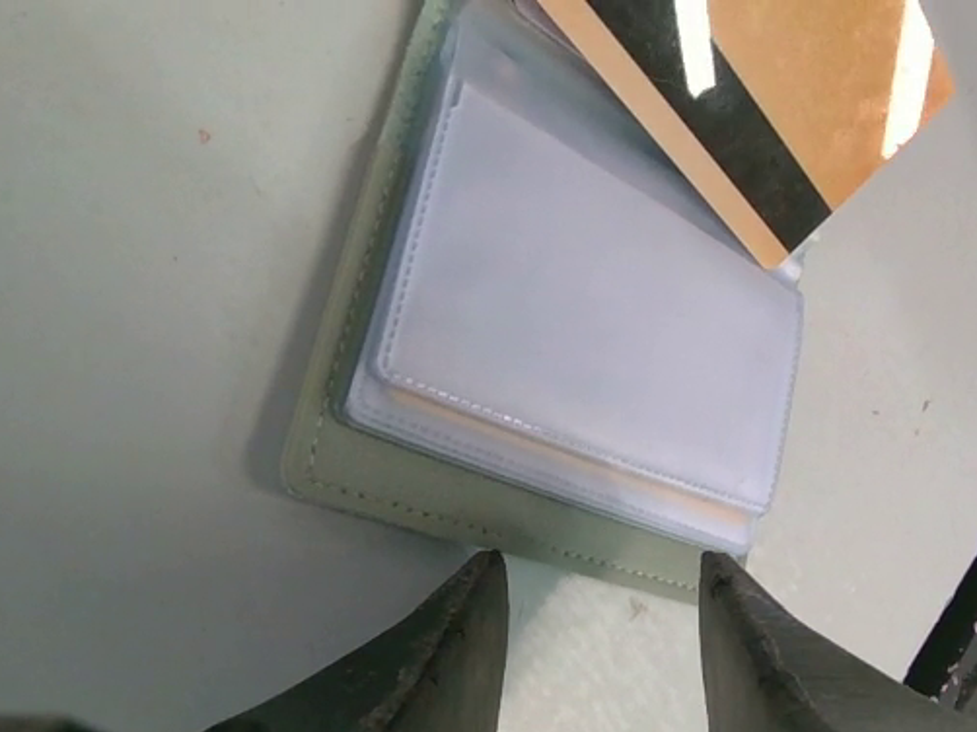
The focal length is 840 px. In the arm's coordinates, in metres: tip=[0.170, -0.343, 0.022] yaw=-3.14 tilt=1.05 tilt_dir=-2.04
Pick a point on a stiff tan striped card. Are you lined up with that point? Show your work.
Stiff tan striped card: pixel (779, 92)
Spot straight below the gripper: (553, 563)
Gap right in the picture ≈ 0.034 m
Gap up in the picture ≈ 0.090 m
Picture right, in the arm's axes = (cos(yaw), sin(yaw)) = (cos(-3.14), sin(-3.14)) = (-1.000, -0.002)
Picture up, in the arm's axes = (-sin(yaw), cos(yaw)) = (0.002, -1.000)
Move = gap right × picture right + gap up × picture up = 0.034 × (-1.000, -0.002) + 0.090 × (0.002, -1.000) = (-0.034, -0.090) m
Target = tip + move = (0.170, -0.343) + (-0.034, -0.090) = (0.136, -0.433) m
Distance to move = √((-0.034)² + (-0.090)²) = 0.096 m
Lined up (within 0.02 m)? 0.096 ≥ 0.02, so no
